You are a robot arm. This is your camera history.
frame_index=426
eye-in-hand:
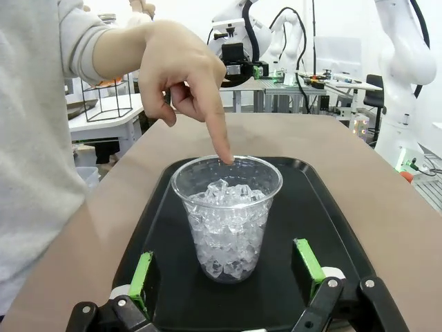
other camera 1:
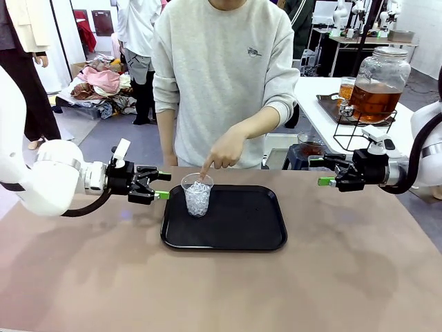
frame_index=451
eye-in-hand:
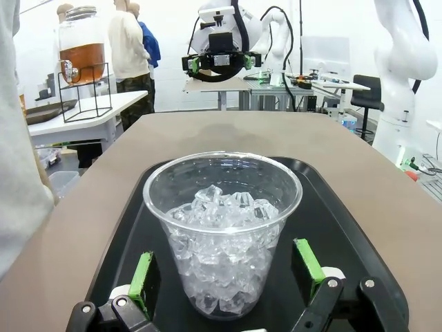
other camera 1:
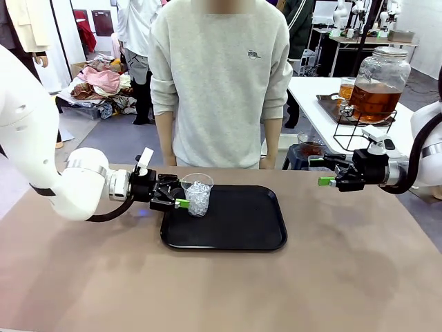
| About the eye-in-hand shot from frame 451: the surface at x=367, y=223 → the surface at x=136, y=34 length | 206.7 centimeters |
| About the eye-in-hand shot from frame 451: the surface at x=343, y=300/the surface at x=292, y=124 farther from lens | the surface at x=292, y=124 |
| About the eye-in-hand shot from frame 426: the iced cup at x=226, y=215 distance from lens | 18.5 centimeters |
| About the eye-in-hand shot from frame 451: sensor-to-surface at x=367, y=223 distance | 27.8 centimeters |
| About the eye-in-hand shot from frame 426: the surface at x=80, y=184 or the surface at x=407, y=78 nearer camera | the surface at x=80, y=184 |
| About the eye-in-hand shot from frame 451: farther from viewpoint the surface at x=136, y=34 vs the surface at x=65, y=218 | the surface at x=136, y=34 |
